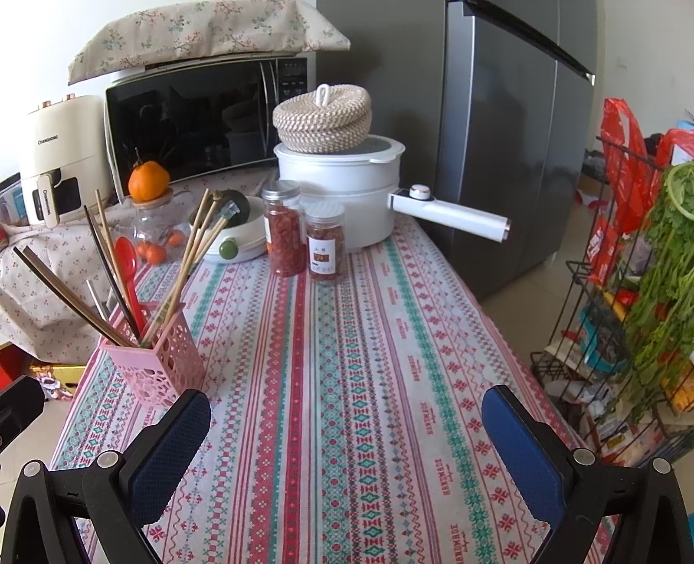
**Find the distance between the point at [348, 474] and the camera. Use centimeters.**
26.1cm

**Say whether the point at [146, 241] sits closer to the lens than the point at [483, 346] does. Answer yes or no.**
no

**At what distance from the camera does the point at [283, 320] appear? Use centimeters.**
44.3cm

